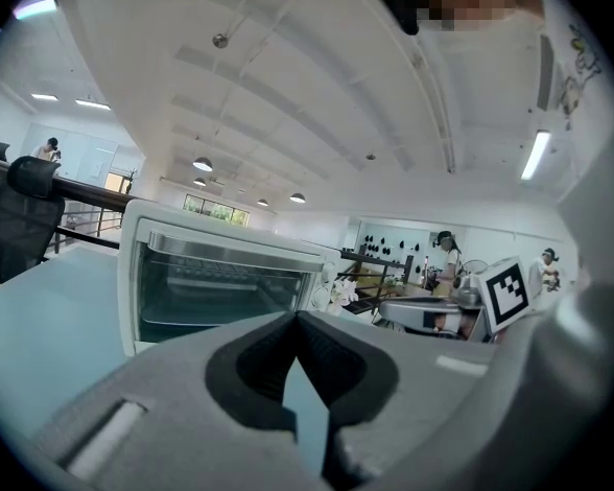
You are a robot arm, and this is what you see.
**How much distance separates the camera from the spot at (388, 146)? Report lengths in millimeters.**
3124 mm

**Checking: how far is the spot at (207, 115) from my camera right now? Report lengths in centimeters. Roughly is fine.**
266 cm

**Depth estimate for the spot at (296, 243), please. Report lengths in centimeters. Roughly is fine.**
30 cm

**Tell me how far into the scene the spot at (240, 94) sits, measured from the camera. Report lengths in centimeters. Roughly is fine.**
226 cm

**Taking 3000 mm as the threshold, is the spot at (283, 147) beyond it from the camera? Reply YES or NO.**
YES

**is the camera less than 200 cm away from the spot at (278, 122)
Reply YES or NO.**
NO

